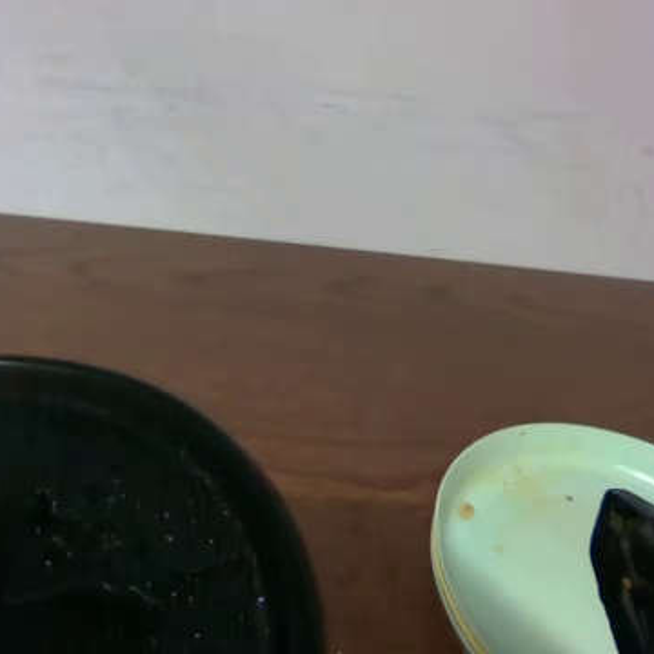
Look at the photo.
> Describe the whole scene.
A brown wood-grain surface runs across the photo, with a plain whitish area beyond it. At the lower left is part of a round black pan or dish with shiny specks inside, and at the lower right is a small stack of pale plates, the top one stained with bits of food. A dark, shiny object, perhaps a gripper's finger, reaches over the plates from the right edge.
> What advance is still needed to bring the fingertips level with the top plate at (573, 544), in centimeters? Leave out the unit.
15.3
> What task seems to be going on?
It may be clearing up or handling used dishes, but the photo doesn't make the task certain.
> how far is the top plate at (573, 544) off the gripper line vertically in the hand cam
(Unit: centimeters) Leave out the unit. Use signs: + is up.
-15.3
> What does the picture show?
It shows part of a round black pan or dish and some stacked pale plates on a brown wooden surface by a whitish wall or surface.
